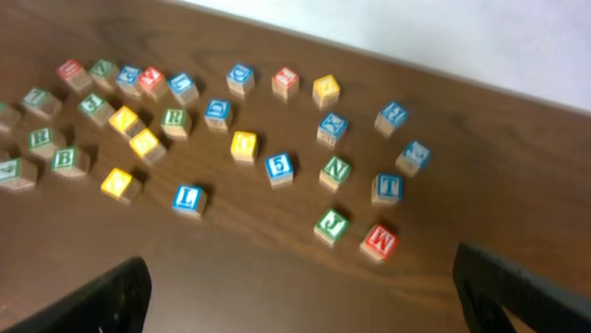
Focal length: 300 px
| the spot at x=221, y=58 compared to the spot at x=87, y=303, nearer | The spot at x=87, y=303 |
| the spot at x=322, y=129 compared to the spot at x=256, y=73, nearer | The spot at x=322, y=129 |
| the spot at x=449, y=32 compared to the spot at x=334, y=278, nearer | The spot at x=334, y=278 |
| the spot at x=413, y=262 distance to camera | 37 cm |
